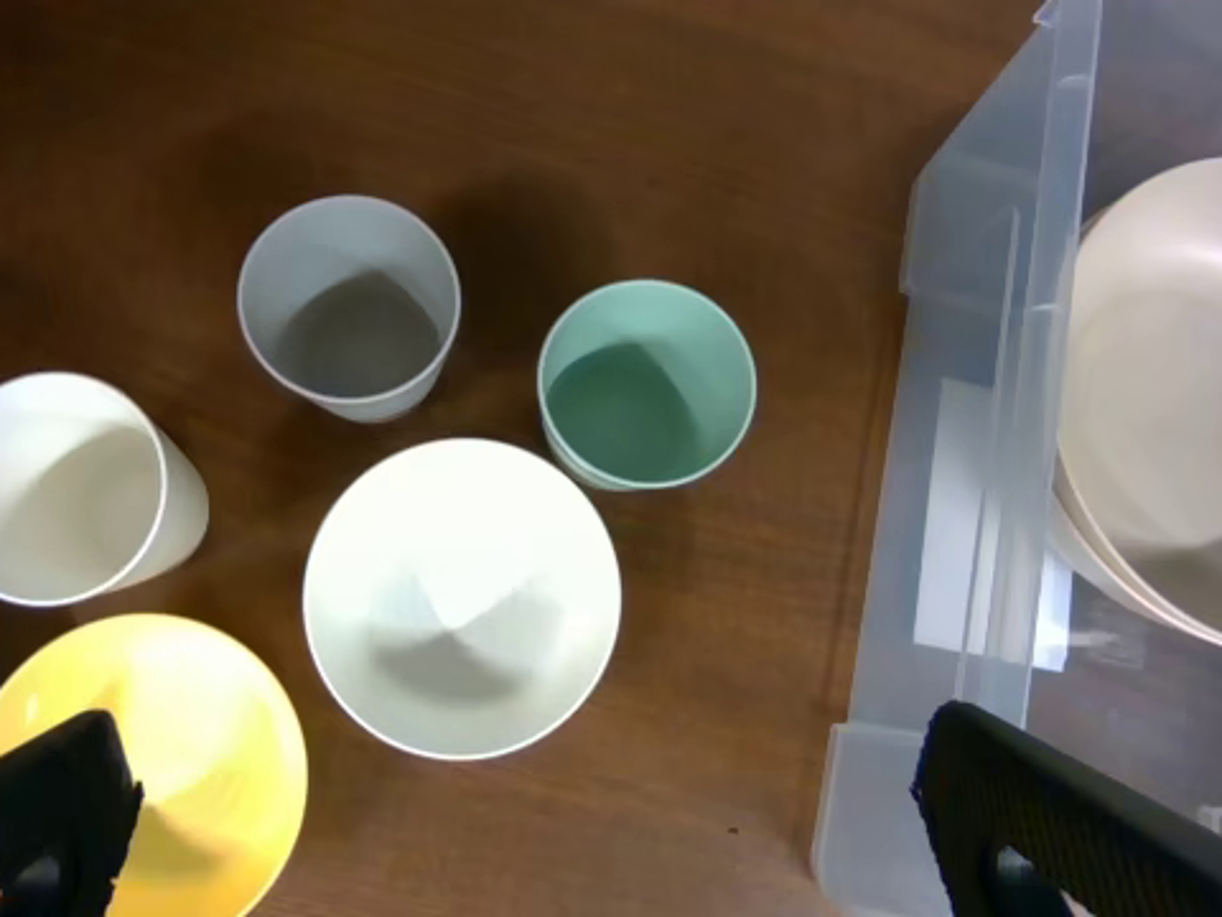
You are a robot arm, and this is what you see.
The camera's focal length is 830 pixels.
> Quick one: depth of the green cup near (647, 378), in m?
Maybe 0.370m.
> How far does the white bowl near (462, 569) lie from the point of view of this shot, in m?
Maybe 0.358m.
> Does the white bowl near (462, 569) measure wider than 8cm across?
yes
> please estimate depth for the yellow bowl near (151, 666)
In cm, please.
Roughly 33.6cm.
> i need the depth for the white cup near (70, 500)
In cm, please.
34.2cm, roughly.
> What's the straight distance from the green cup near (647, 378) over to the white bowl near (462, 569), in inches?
roughly 4.6in
